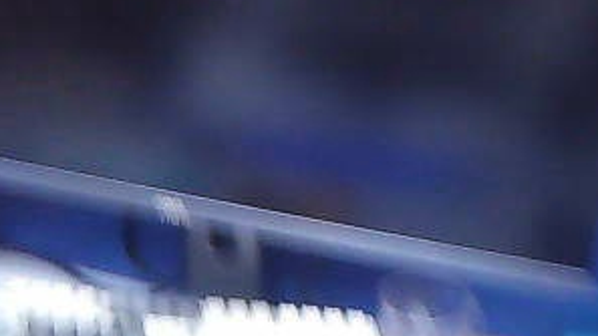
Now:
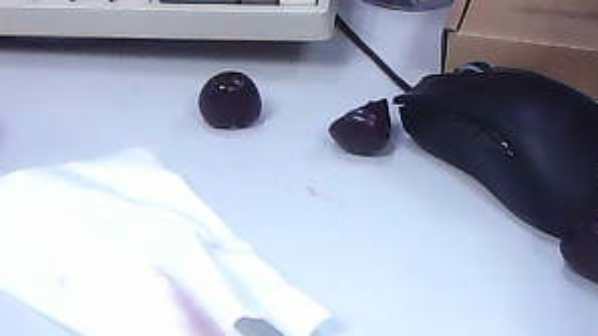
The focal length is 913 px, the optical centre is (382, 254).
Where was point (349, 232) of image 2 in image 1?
out of view
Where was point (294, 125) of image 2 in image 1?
out of view
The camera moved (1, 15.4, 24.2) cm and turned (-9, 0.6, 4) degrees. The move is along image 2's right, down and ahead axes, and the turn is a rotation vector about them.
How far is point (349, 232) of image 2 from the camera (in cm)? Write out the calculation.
In image 1: out of view, so can't triangulate
Estimated depth ~ 36.3 cm
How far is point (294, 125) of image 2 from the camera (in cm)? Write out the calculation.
In image 1: out of view, so can't triangulate
Estimated depth ~ 42.9 cm
